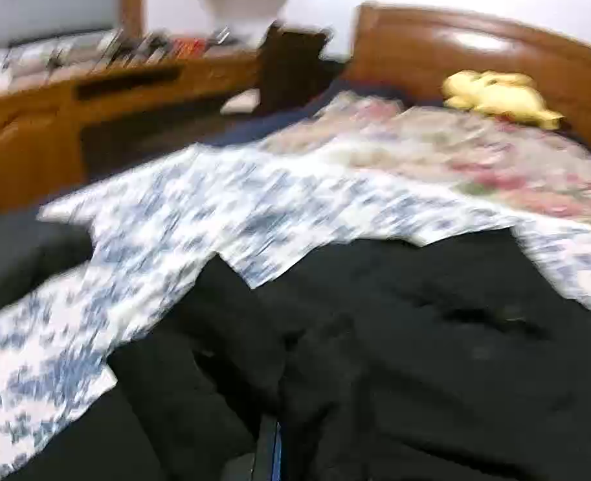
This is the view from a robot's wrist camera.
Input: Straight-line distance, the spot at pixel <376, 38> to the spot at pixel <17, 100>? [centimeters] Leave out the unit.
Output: 156.8
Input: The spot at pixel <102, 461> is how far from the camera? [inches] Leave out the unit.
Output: 7.3
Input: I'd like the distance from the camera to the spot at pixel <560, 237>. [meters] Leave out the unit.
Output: 0.474
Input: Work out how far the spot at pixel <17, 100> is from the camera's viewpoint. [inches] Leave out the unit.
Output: 38.4
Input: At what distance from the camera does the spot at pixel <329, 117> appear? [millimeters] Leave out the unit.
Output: 1250
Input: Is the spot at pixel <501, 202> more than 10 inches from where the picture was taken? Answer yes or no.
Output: Yes.
